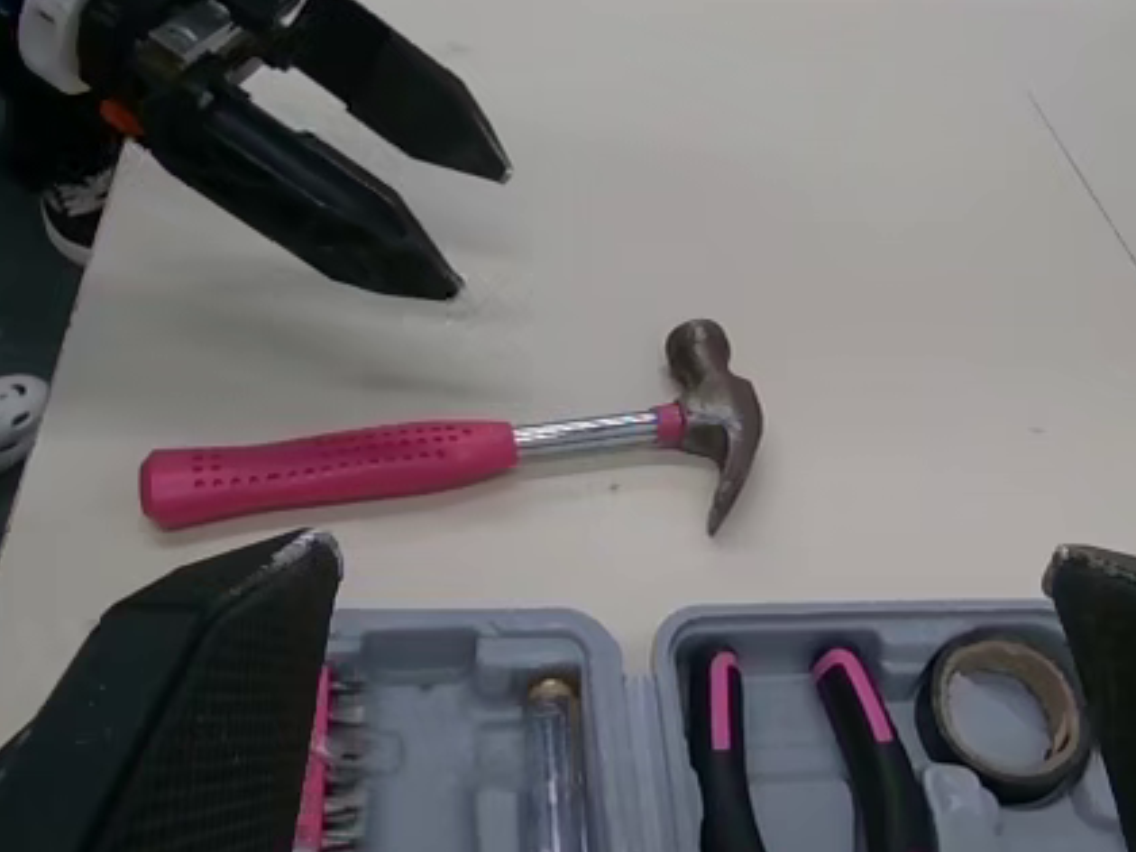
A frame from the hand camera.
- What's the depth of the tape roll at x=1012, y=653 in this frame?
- 10.7 in.
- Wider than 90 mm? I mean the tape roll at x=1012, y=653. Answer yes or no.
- No.
